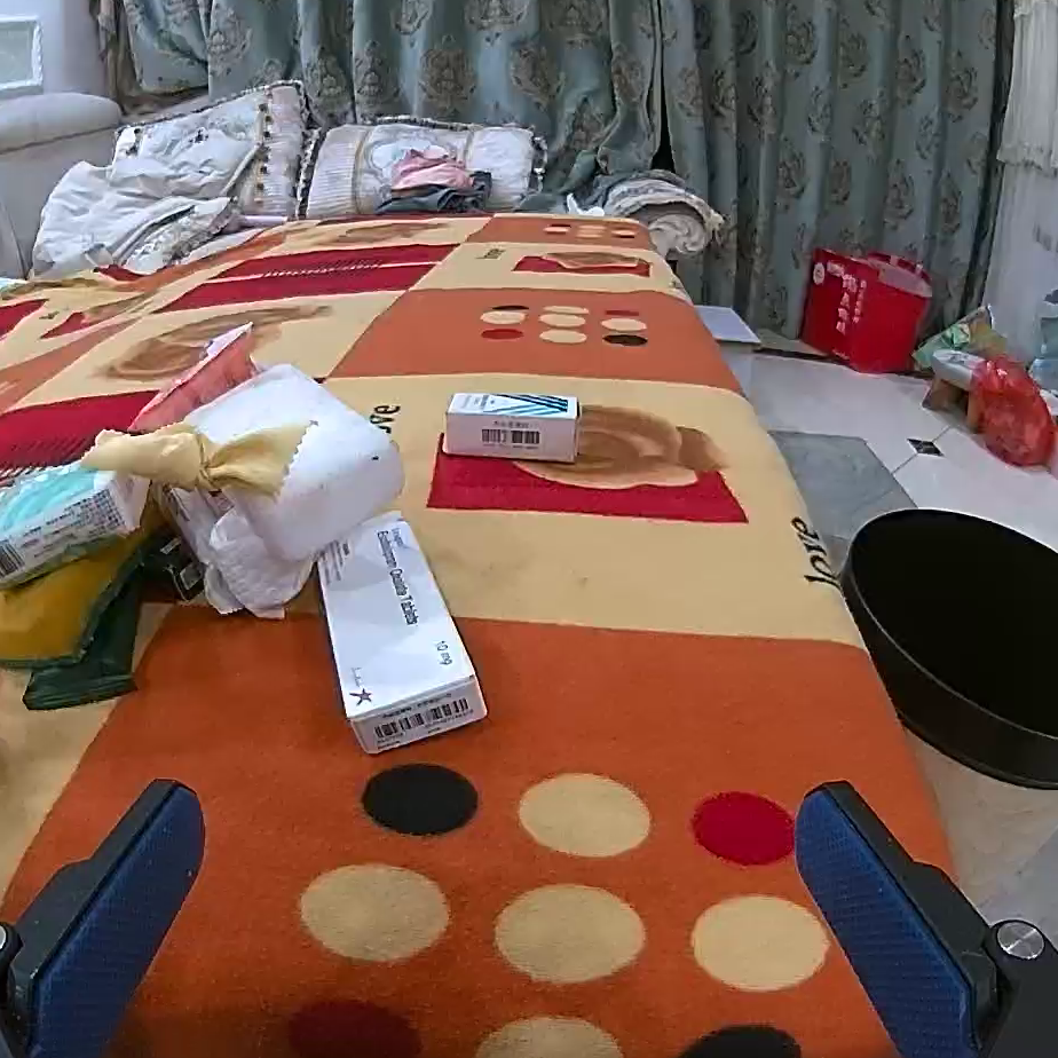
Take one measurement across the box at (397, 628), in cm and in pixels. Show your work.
Real span ≈ 4.3 cm
Edges: (332, 651), (448, 611)
Span in the image = sqrt((448 - 332)^2 + (651 - 611)^2) = 123 px
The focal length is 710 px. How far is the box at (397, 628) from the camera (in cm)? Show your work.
Distance = focal length * real span / span in the image = 710 * 4.3 / 123 = 24.8 cm
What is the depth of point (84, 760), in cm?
22.4
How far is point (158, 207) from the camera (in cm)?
155.8
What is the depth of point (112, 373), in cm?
55.4
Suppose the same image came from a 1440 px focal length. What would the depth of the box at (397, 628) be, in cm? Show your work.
Distance = focal length * real span / span in the image = 1440 * 4.3 / 123 = 50.3 cm
